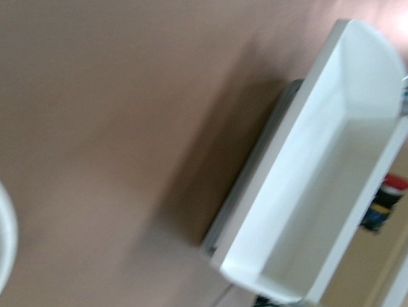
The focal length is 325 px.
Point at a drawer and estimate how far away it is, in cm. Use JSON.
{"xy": [317, 198], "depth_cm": 42.1}
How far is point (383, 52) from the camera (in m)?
0.34
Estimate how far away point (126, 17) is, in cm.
21.4
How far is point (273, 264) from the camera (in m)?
0.41
